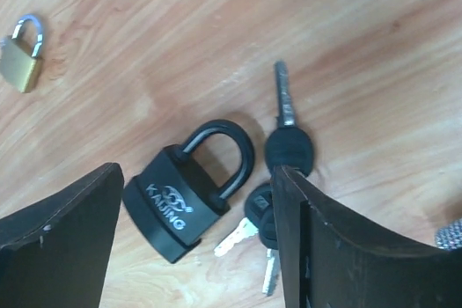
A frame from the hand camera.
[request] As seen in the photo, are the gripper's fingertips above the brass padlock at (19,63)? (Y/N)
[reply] N
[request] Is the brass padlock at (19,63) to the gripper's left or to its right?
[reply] Left
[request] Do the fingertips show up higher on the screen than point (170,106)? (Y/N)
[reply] N
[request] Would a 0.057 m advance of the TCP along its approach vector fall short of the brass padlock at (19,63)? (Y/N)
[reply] Y
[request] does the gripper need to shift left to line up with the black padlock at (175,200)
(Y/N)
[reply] Y
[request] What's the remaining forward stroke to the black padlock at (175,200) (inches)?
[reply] 1.0 in
